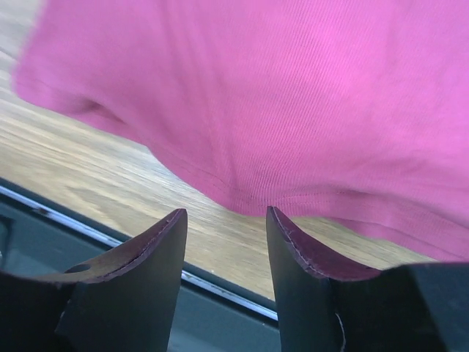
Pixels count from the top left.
**Sliding the hem seen at [292, 197] straight sideways in the image until it meets the metal rail seen at [220, 285], which direction would it travel: right or left?**
left

**Putting the metal rail seen at [220, 285] into the spot the hem seen at [292, 197] currently occupies means moving it which way in the image, left or right?**
right

